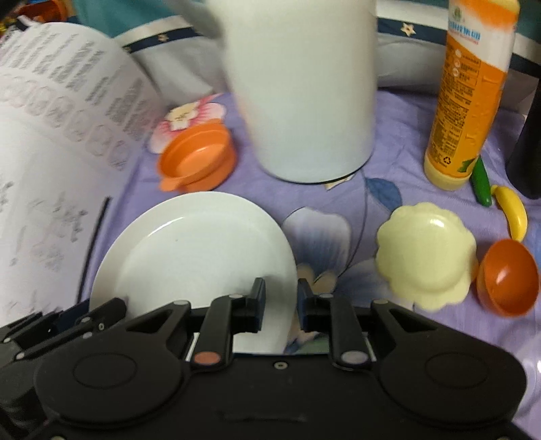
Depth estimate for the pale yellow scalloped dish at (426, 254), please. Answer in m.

0.187 m

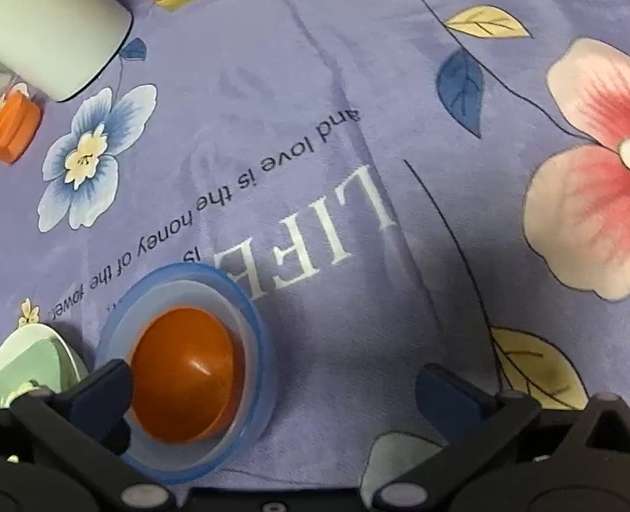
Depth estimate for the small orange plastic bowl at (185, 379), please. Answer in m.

0.185 m

